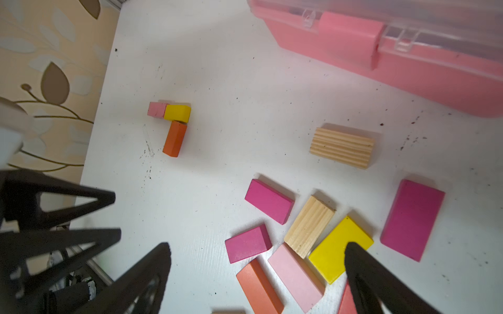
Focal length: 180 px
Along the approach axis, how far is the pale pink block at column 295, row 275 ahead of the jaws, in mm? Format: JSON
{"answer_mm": 56}
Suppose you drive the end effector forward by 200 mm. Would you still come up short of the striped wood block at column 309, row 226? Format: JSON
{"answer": false}
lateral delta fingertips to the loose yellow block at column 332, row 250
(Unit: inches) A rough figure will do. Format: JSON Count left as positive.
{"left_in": -3}
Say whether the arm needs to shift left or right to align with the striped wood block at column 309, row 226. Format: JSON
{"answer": "right"}
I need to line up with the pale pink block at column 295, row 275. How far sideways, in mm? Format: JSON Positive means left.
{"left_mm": -45}
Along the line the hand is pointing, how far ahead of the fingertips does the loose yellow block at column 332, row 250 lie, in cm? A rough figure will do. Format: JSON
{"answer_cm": 6}
